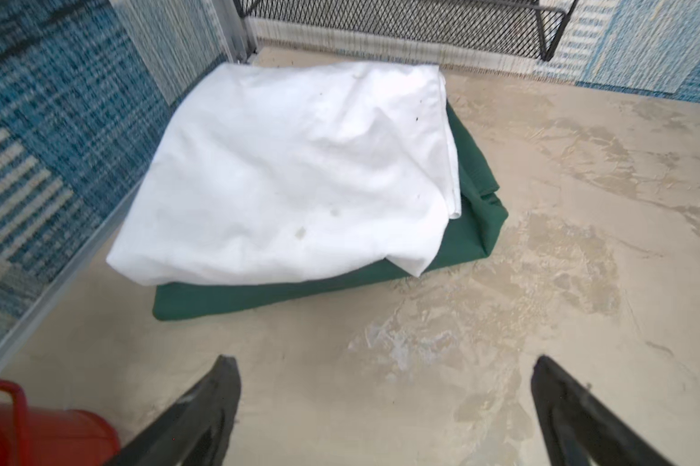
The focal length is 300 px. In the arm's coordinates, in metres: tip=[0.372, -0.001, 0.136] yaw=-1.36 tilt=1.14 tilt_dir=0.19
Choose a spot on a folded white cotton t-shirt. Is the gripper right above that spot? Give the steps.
Folded white cotton t-shirt: pixel (287, 188)
Spot straight below the gripper: (375, 415)
Error right in the image ≈ -0.065 m
Error up in the image ≈ 0.121 m
Image right, in the arm's axes = (cos(yaw), sin(yaw)) = (cos(-1.36), sin(-1.36)) = (0.209, -0.978)
Image up, in the arm's axes = (-sin(yaw), cos(yaw)) = (0.978, 0.209)
Move = error right × image right + error up × image up = -0.065 × (0.209, -0.978) + 0.121 × (0.978, 0.209) = (0.105, 0.089) m
New position = tip + move = (0.372, -0.001) + (0.105, 0.089) = (0.477, 0.088) m
Length of the move = √(0.105² + 0.089²) = 0.138 m
Lined up (within 0.02 m)? 0.138 ≥ 0.02, so no
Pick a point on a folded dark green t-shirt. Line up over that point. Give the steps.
Folded dark green t-shirt: pixel (477, 217)
Spot straight below the gripper: (375, 415)
Error right in the image ≈ 0.083 m
Error up in the image ≈ 0.123 m
Image right, in the arm's axes = (cos(yaw), sin(yaw)) = (cos(-1.36), sin(-1.36)) = (0.209, -0.978)
Image up, in the arm's axes = (-sin(yaw), cos(yaw)) = (0.978, 0.209)
Move = error right × image right + error up × image up = 0.083 × (0.209, -0.978) + 0.123 × (0.978, 0.209) = (0.138, -0.055) m
New position = tip + move = (0.372, -0.001) + (0.138, -0.055) = (0.510, -0.056) m
Length of the move = √(0.138² + (-0.055)²) = 0.149 m
Already lined up (within 0.02 m)? 0.149 ≥ 0.02, so no
